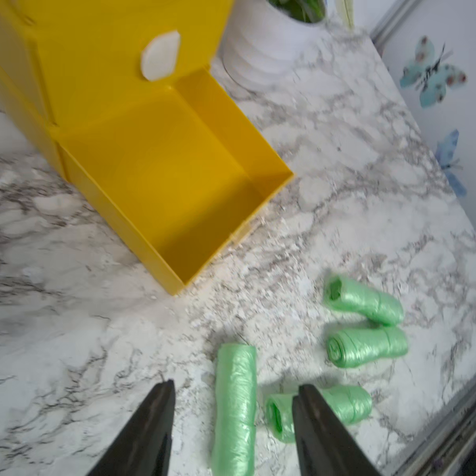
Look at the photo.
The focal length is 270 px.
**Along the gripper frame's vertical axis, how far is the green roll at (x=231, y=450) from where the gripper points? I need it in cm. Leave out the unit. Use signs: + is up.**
-15.7

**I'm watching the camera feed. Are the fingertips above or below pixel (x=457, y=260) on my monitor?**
below

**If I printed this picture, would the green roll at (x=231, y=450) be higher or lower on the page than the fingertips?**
lower

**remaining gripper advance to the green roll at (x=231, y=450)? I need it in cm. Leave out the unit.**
6.3

